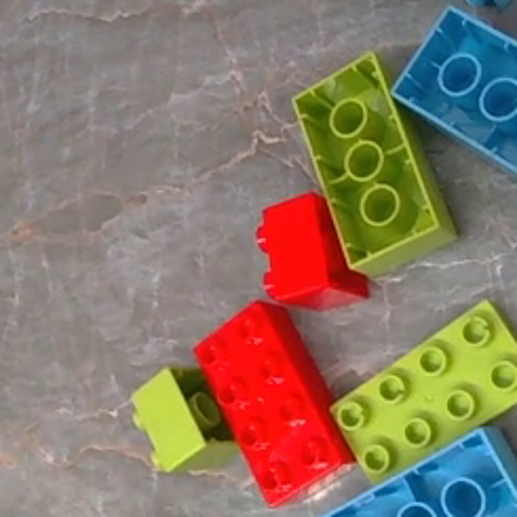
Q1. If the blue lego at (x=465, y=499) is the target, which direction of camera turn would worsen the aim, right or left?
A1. left

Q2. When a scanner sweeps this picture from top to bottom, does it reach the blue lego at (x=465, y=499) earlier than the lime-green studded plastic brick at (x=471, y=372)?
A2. no

